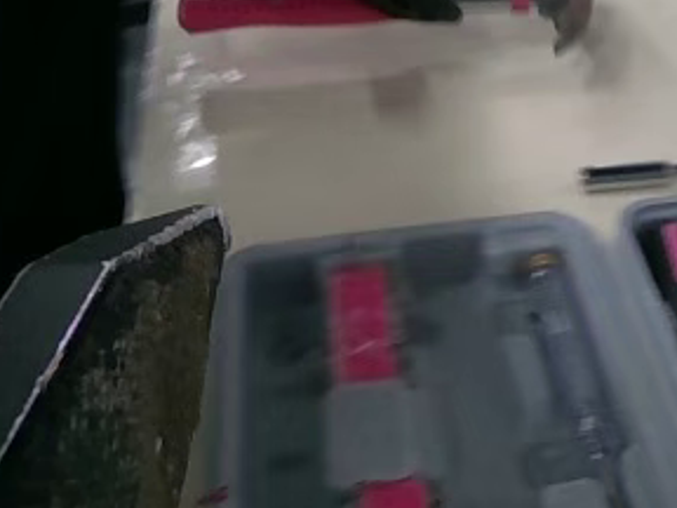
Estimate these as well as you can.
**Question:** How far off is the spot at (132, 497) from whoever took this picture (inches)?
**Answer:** Looks like 3.0 in.

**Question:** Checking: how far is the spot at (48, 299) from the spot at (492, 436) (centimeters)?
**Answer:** They're about 19.1 cm apart.

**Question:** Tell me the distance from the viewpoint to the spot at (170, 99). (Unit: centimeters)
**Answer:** 40.0 cm.

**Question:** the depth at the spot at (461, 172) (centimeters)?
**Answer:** 34.7 cm.

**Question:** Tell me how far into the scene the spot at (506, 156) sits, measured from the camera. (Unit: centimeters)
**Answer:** The camera is 35.2 cm from the spot at (506, 156).

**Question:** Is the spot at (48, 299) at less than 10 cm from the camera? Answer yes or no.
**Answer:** yes

